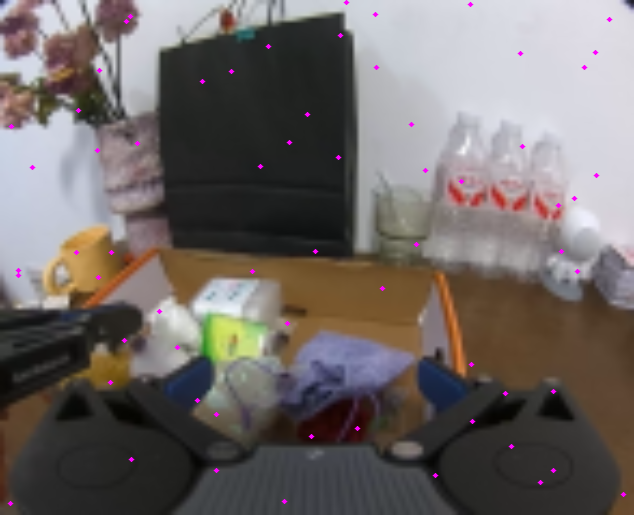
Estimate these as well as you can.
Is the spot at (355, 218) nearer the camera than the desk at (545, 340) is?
no

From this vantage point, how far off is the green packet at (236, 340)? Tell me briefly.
The camera is 0.254m from the green packet at (236, 340).

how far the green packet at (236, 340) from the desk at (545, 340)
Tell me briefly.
Around 0.346m.

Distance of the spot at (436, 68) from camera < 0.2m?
no

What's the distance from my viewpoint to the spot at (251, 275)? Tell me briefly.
That's 0.334m.

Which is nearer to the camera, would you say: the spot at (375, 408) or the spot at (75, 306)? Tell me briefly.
It looks like the spot at (375, 408) is nearer.

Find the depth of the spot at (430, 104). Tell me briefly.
0.368m.

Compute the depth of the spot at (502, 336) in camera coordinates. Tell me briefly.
0.304m or so.

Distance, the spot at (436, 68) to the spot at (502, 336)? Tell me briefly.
Straight line: 0.349m.

